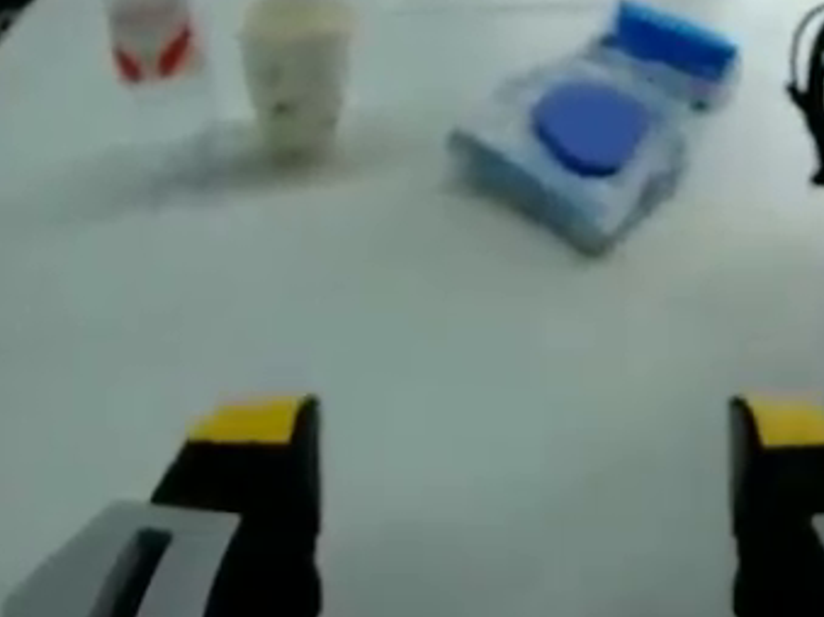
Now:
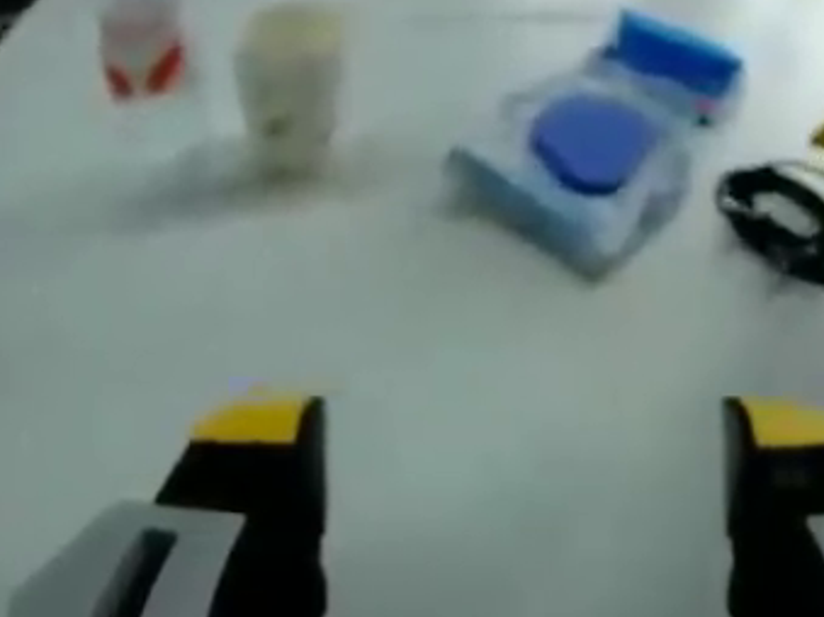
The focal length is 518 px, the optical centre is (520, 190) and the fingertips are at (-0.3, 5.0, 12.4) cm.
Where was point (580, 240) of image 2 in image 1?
[581, 221]
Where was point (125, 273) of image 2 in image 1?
[133, 256]
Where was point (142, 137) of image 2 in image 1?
[152, 119]
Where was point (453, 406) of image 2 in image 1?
[456, 386]
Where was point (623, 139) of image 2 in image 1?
[621, 123]
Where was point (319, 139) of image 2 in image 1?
[326, 122]
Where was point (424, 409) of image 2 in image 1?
[426, 390]
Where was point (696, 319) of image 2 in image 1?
[694, 299]
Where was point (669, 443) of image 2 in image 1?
[669, 431]
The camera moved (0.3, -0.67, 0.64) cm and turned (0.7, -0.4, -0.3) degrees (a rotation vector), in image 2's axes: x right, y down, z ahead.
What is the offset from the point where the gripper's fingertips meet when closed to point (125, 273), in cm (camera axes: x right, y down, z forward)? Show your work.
In image 1: (133, 256)
Lens distortion: too large to triangulate
Depth ≈ 19.1 cm
Right of the camera ≈ -18.9 cm
Down from the camera ≈ 4.0 cm
From the fingertips = (right, down, depth) − fingertips = (-18.9, 4.0, 19.1) − (-0.3, 5.0, 12.4) = (-18.6, -1.0, 6.7) cm
If I closed now, would that point be between the fingertips? no
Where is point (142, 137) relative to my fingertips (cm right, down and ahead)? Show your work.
In image 1: (152, 119)
Lens distortion: too large to triangulate
Depth ≈ 21.4 cm
Right of the camera ≈ -19.6 cm
Down from the camera ≈ -2.7 cm
From the fingertips = (right, down, depth) − fingertips = (-19.6, -2.7, 21.4) − (-0.3, 5.0, 12.4) = (-19.3, -7.7, 9.0) cm
If I closed now, would that point be between the fingertips? no
